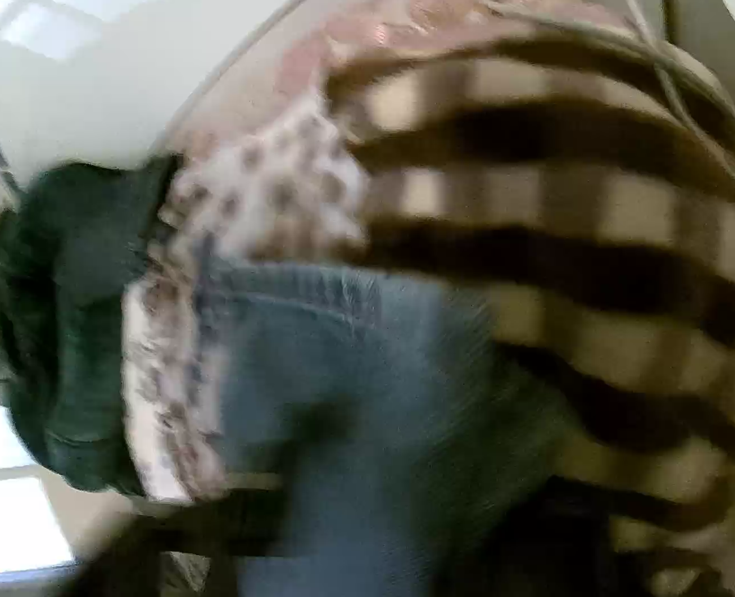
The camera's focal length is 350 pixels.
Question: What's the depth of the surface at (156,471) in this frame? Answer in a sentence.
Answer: Along the camera's viewing axis, the surface at (156,471) is 462mm out.

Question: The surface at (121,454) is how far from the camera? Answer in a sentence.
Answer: Judging by eye, the surface at (121,454) is 641mm from the camera.

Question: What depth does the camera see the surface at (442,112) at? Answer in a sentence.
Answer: The surface at (442,112) appears at a camera distance of 93mm.

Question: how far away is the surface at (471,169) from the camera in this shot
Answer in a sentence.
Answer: The camera is separated from the surface at (471,169) by 95mm.

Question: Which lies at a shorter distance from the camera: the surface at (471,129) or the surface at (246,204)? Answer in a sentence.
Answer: Measured from the camera, the closer of the surface at (471,129) and the surface at (246,204) is the surface at (471,129).

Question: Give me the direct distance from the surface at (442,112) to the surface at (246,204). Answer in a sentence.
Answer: The distance from the surface at (442,112) to the surface at (246,204) is 154mm.

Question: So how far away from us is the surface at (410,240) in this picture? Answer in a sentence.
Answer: The surface at (410,240) sits 116mm from the camera.

